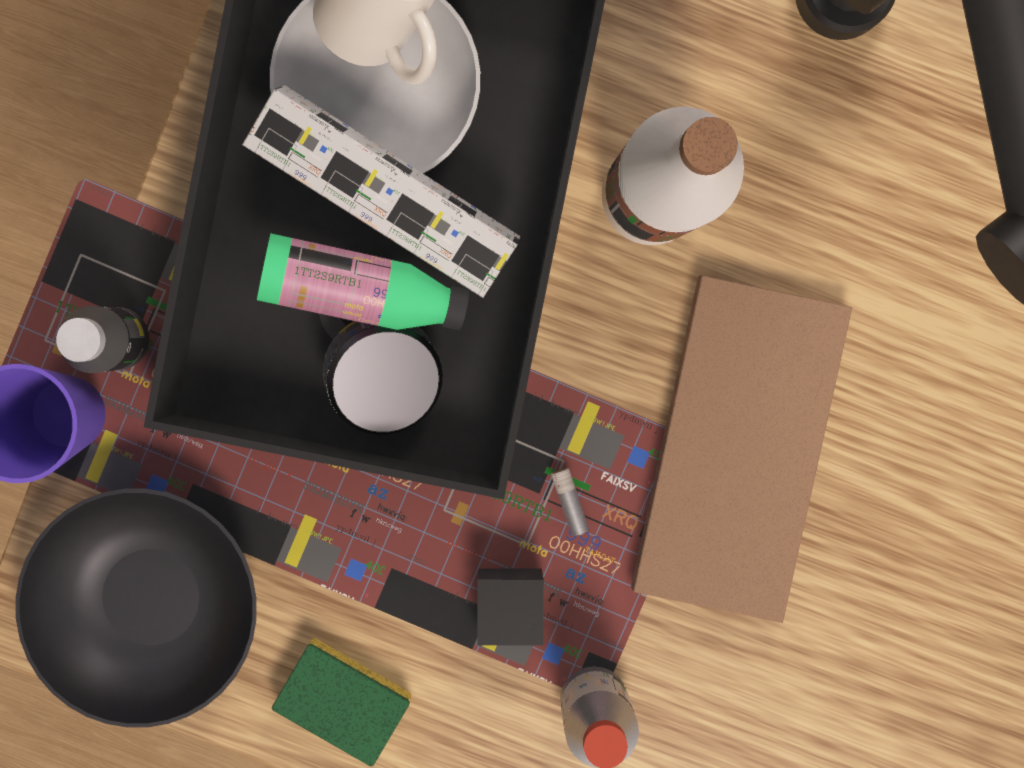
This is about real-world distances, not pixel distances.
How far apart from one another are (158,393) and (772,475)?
0.453m

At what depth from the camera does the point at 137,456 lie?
1.085 metres

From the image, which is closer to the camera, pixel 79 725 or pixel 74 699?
pixel 74 699

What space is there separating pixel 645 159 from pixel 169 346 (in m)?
0.373

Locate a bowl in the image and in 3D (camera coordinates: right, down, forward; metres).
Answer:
(136,608), at (-0.286, 0.171, 1.086)

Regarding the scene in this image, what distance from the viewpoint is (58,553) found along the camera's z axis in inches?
41.79

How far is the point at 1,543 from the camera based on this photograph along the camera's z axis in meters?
1.941

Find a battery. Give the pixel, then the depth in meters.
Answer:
(570,501), 1.075 meters

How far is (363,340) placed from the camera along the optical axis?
40.11 inches

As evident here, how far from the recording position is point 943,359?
108.7 cm

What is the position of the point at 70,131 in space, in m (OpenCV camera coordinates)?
(-0.594, -0.339, 1.919)

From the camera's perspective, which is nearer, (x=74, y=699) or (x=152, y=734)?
(x=74, y=699)

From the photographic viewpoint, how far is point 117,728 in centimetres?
195.3

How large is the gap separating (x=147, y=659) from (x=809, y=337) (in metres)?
0.556

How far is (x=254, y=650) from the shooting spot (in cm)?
109.2

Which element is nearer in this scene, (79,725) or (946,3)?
(946,3)

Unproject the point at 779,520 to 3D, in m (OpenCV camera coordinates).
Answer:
(0.200, 0.102, 1.069)

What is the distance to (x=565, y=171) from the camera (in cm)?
100.4

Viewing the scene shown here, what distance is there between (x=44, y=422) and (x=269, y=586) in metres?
0.210
